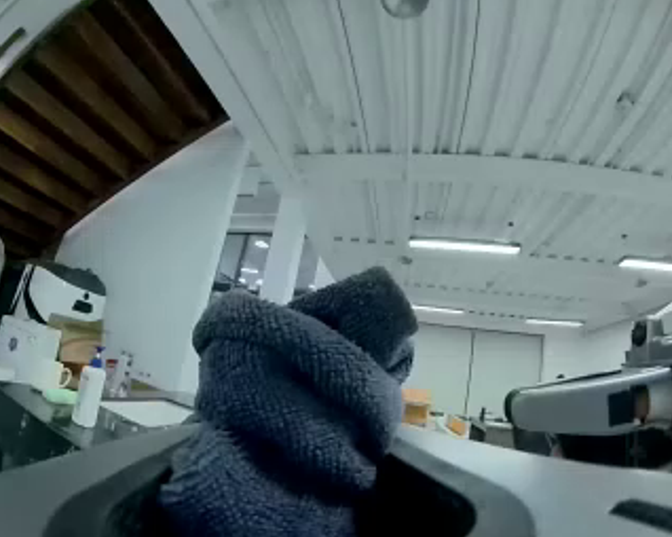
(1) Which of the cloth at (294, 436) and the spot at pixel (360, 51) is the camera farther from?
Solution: The spot at pixel (360, 51)
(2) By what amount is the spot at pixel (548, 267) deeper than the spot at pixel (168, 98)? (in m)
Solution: 2.22 m
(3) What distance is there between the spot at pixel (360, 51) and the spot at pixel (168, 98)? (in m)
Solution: 1.34 m
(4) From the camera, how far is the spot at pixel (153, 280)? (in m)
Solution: 1.95 m
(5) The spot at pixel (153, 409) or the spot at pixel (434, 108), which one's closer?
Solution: The spot at pixel (153, 409)
